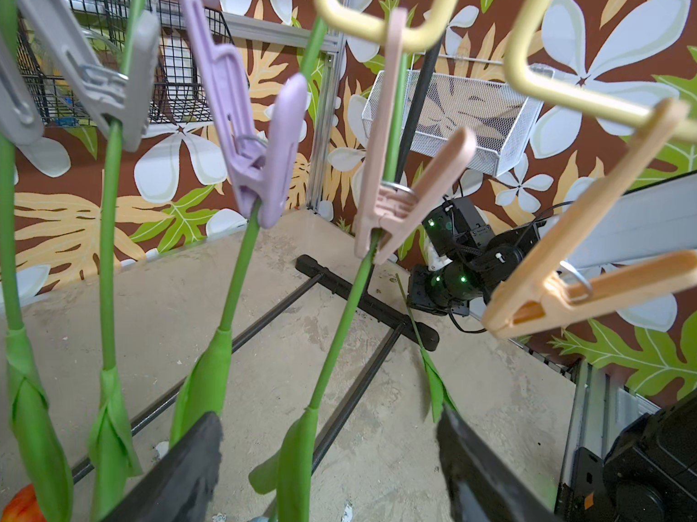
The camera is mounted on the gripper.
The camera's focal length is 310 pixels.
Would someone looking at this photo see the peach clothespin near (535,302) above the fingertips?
yes

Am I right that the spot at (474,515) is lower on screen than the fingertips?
yes

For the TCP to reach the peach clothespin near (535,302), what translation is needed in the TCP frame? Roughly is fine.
0.07 m to the right, then 0.02 m up, then 0.03 m forward

